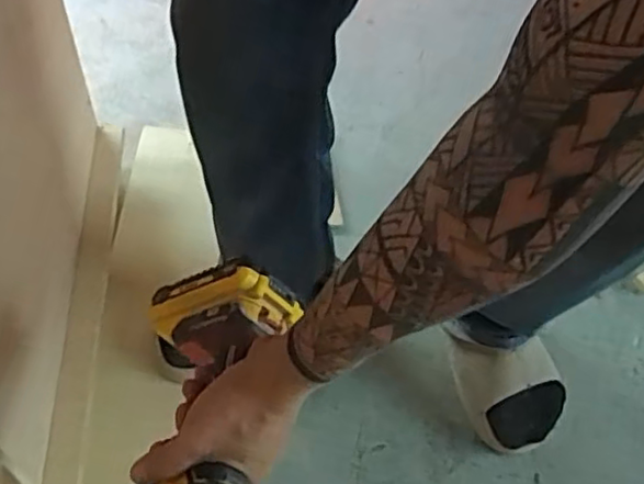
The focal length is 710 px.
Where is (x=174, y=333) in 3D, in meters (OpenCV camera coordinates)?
(-0.123, 0.076, 0.591)

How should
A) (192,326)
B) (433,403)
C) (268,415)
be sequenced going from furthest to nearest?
(433,403), (192,326), (268,415)

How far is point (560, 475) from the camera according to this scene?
888 millimetres

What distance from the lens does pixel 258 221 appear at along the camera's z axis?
0.74 meters

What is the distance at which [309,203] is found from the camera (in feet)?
2.50

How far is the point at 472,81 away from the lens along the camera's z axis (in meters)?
1.30

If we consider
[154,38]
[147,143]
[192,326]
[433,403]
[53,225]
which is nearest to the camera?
[192,326]

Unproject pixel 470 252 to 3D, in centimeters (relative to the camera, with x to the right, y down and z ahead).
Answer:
(7.6, 0.6, 36.7)

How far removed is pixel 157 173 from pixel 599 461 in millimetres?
747

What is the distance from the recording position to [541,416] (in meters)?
0.89

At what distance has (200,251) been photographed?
1.07 metres

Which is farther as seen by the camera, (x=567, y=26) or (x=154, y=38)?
(x=154, y=38)

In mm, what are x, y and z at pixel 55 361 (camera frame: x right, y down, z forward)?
(-304, 136, 803)

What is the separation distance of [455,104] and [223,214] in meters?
0.67

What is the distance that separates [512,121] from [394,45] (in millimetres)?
994

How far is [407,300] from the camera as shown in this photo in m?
0.41

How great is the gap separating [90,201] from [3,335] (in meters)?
0.34

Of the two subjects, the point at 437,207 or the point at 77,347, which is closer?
the point at 437,207

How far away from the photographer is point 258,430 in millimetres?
486

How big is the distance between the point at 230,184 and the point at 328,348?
31.4 centimetres

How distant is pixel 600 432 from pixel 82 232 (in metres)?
0.73

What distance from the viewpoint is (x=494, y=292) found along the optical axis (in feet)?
1.25
